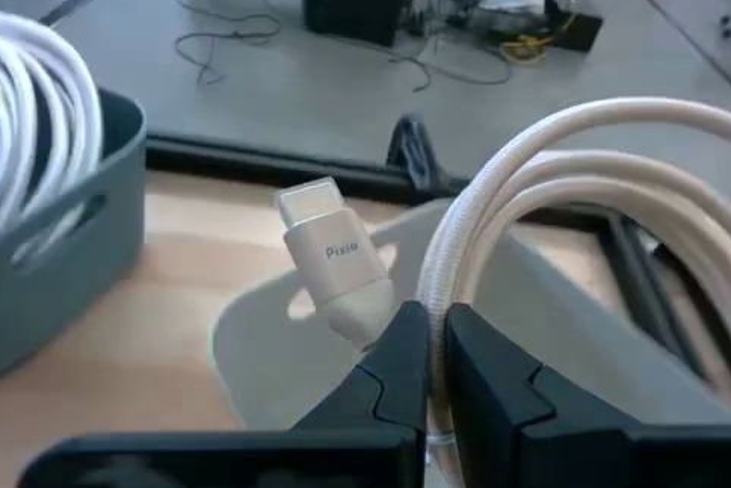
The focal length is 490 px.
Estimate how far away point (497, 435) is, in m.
0.071
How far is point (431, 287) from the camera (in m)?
0.110
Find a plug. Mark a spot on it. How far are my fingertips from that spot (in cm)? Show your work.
Where the fingertips would meet: pixel (447, 333), depth: about 10.9 cm
Plug: pixel (328, 260), depth: about 12.0 cm
Forward = object depth - fingertip depth = 12.0 - 10.9 = 1.1 cm
Right of the fingertips: about -2.8 cm
Down from the fingertips: about -1.6 cm
Straight-line distance = sqrt(forward^2 + right^2 + down^2) = sqrt(1.1^2 + (-2.8)^2 + (-1.6)^2) = 3.4 cm
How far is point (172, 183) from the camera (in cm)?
31.8
